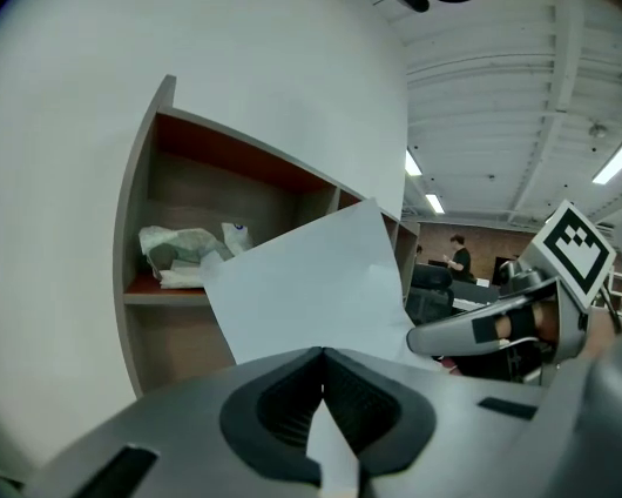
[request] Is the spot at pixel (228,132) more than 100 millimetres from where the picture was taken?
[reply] Yes.
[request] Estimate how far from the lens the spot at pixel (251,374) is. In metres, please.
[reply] 0.065 metres.
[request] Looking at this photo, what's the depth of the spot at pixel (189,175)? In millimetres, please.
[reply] Depth: 277 millimetres.
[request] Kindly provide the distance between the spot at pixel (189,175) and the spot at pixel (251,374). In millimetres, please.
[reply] Close to 342 millimetres.
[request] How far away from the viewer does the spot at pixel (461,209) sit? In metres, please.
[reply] The camera is 3.897 metres from the spot at pixel (461,209).
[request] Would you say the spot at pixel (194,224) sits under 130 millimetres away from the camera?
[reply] No.
